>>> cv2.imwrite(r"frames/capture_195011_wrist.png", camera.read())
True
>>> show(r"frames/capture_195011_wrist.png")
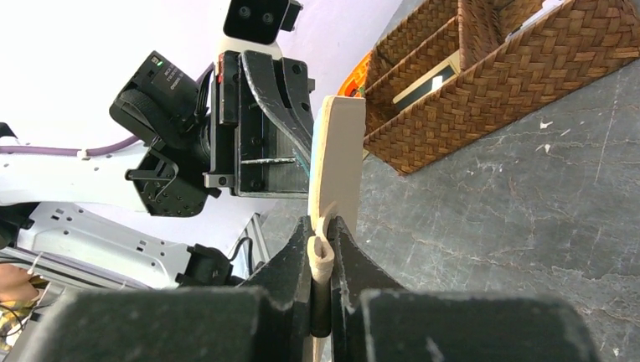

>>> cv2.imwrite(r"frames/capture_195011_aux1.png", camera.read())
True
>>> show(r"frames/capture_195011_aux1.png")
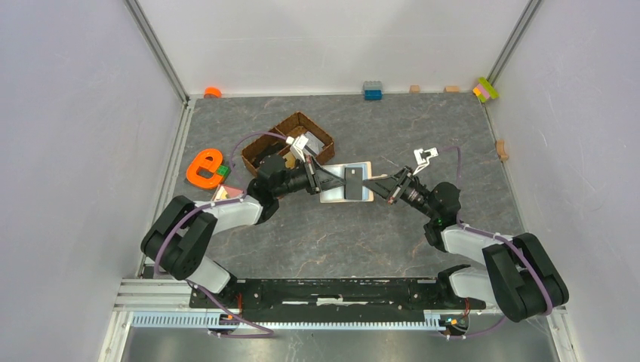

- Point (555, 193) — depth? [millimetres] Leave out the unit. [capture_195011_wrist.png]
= 272
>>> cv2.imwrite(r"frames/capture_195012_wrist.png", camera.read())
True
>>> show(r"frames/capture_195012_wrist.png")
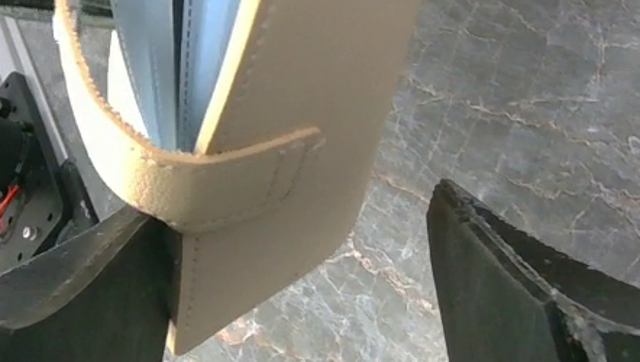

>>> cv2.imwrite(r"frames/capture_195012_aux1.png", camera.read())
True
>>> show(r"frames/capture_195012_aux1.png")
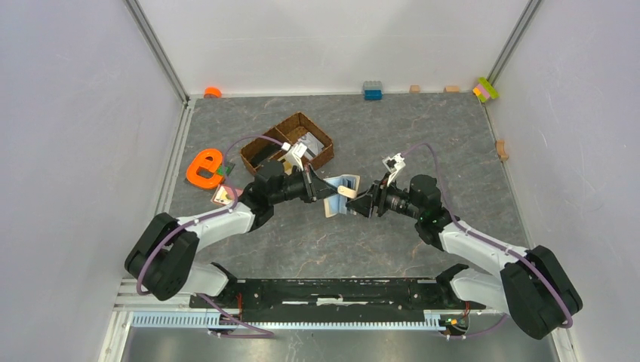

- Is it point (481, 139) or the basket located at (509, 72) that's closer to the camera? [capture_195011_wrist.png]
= basket located at (509, 72)
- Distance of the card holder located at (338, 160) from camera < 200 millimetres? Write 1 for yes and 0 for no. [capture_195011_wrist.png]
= 1
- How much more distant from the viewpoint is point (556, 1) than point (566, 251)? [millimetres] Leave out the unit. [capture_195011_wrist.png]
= 112
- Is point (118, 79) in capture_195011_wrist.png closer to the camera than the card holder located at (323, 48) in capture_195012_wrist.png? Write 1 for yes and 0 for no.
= 0
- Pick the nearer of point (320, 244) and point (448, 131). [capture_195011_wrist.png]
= point (320, 244)
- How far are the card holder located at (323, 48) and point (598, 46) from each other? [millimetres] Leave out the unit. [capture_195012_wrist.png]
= 185
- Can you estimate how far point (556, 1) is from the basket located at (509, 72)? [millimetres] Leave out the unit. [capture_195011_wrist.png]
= 137
